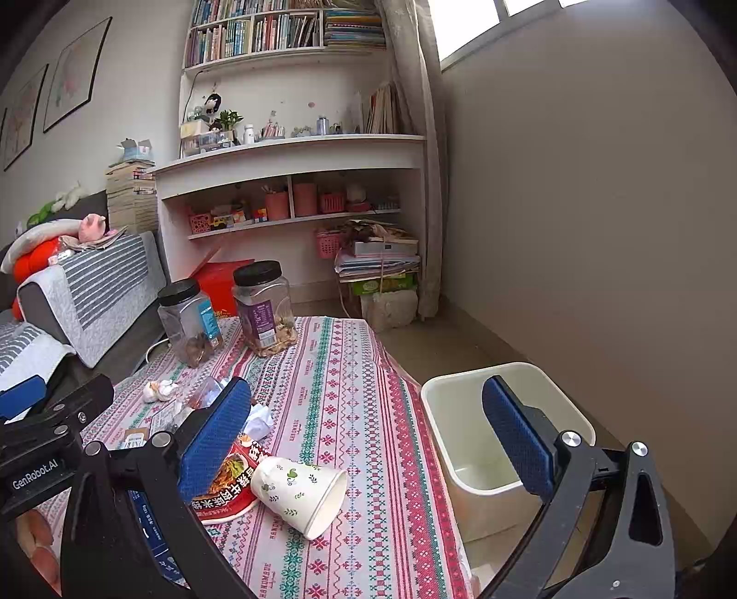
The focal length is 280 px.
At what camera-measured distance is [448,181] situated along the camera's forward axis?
1.03 m

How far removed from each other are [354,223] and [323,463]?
0.95 m

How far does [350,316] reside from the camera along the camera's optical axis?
1222 millimetres

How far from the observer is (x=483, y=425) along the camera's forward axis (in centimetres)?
47.5

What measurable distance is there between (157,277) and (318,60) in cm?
130.1

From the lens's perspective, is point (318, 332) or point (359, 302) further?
point (359, 302)

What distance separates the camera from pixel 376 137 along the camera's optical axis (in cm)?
83.0

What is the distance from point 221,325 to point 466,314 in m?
0.84

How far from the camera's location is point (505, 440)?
0.08 meters

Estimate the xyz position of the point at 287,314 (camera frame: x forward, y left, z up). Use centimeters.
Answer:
(53.7, 15.9, -2.5)

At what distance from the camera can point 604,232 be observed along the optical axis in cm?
43.7

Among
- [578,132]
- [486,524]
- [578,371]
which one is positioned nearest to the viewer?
[486,524]

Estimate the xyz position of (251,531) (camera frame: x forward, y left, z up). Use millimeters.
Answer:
(201, 122, -238)

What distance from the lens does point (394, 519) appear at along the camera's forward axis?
22.2cm

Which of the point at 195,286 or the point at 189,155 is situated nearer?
the point at 195,286

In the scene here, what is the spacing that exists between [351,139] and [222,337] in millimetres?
742

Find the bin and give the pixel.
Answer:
[488, 443]

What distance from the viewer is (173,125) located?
3.003 feet
